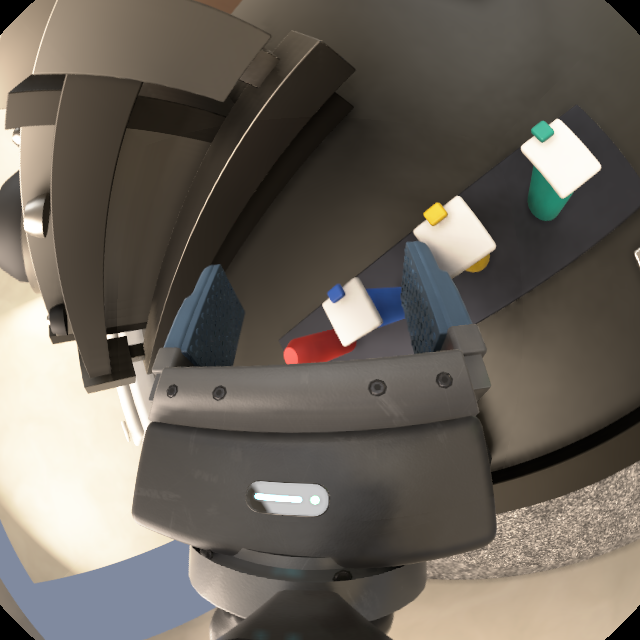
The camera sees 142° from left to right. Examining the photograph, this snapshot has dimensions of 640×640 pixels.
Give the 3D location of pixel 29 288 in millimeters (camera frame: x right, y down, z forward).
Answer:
(-2601, -282, 1230)

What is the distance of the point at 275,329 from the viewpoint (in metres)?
0.335

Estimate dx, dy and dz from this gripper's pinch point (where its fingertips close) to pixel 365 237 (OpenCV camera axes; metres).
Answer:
(0.045, -0.057, 0.102)

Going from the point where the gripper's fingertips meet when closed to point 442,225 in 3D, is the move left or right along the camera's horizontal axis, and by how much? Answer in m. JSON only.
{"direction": "right", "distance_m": 0.058}

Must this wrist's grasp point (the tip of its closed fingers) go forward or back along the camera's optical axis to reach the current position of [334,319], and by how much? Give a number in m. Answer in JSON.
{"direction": "forward", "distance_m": 0.022}

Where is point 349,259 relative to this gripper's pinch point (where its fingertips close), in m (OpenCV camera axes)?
(0.031, -0.039, 0.117)

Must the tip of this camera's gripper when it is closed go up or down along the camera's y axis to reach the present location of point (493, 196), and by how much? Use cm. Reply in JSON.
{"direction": "up", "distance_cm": 7.0}

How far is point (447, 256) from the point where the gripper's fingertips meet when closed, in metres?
0.066

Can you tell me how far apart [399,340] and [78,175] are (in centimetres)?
30.6

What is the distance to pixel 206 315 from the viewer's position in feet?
0.344

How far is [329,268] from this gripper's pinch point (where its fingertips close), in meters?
0.139

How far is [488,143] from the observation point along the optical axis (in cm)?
14.1

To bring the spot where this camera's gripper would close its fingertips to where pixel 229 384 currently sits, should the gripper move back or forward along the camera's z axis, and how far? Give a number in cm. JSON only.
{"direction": "back", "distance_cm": 6.1}

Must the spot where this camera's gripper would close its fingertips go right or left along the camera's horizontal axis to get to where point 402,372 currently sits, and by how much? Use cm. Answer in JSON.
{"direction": "right", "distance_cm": 2.4}

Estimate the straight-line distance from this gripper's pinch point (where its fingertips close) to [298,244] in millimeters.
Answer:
174

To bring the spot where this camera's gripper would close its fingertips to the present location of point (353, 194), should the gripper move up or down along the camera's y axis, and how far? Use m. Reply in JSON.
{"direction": "up", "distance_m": 0.103}

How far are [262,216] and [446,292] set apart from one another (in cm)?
29.9

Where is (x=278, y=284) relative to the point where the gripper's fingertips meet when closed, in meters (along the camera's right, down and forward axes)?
(-0.050, -0.024, 0.190)

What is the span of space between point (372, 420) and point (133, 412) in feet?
3.903

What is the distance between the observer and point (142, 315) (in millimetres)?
478
